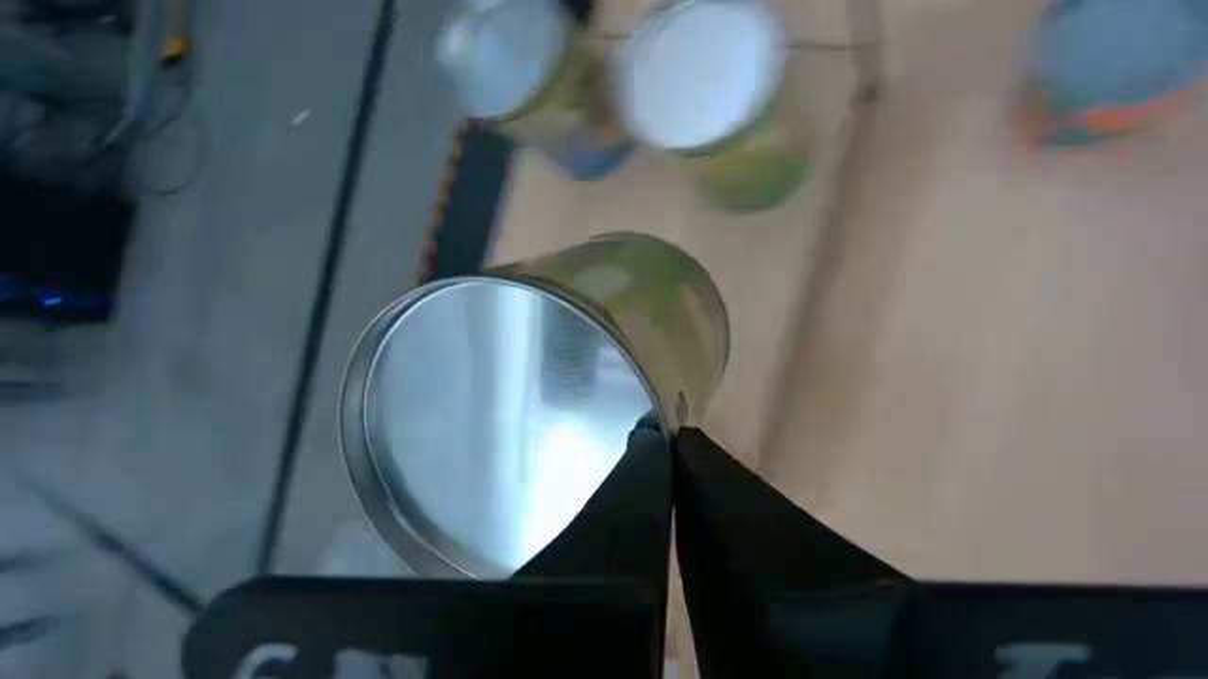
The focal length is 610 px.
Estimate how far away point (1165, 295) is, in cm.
28.1
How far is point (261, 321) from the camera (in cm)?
181.3
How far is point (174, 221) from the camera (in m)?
2.06
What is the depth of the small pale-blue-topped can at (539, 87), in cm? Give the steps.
Real size ≈ 6.2 cm
Edge pixels: (487, 124), (591, 52)
Apparent size = √((591 − 487)² + (124 − 52)²) = 126 px
Depth = focal length × real size ÷ apparent size = 610 × 6.2 ÷ 126 = 30.0 cm
